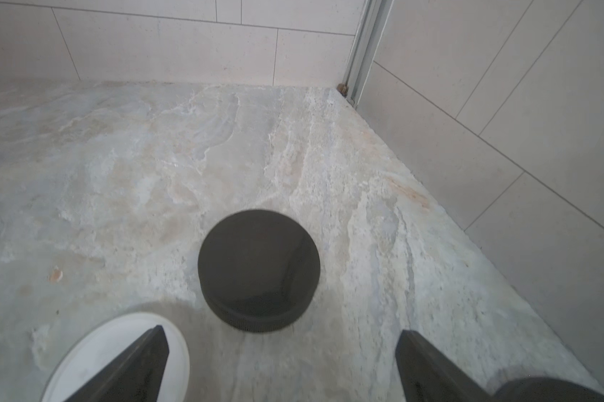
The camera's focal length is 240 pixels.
gripper opening for the black lid @ <258, 261> - 0.083 m
the black lid @ <258, 261> observed depth - 0.171 m
